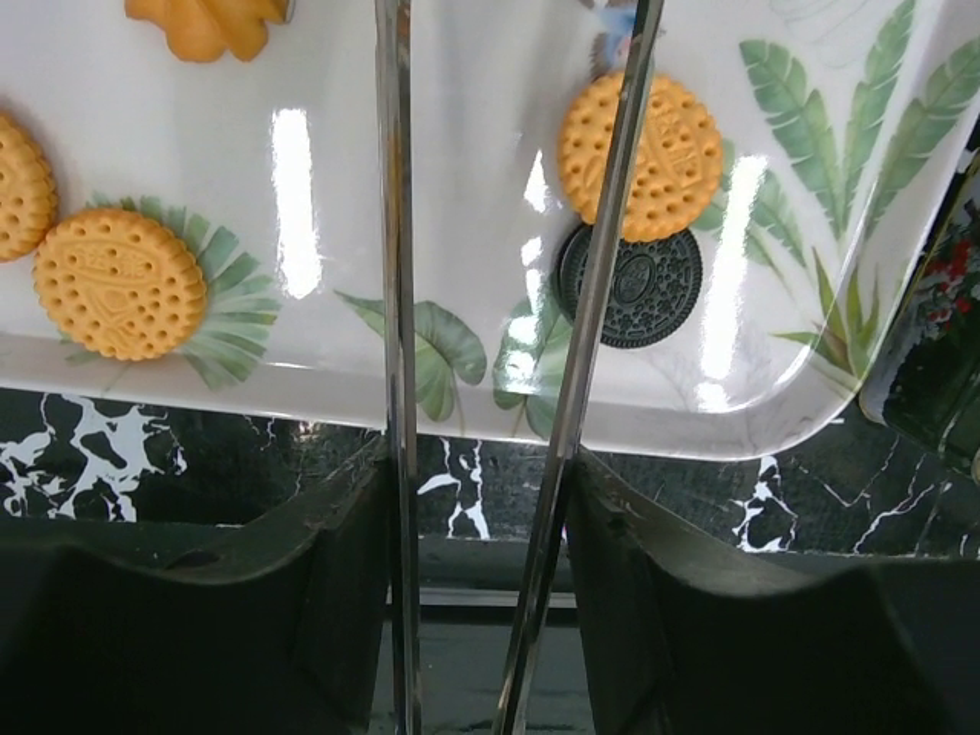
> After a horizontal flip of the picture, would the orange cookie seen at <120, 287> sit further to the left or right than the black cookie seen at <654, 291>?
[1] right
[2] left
1
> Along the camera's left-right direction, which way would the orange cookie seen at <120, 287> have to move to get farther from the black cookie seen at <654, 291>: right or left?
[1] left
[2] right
1
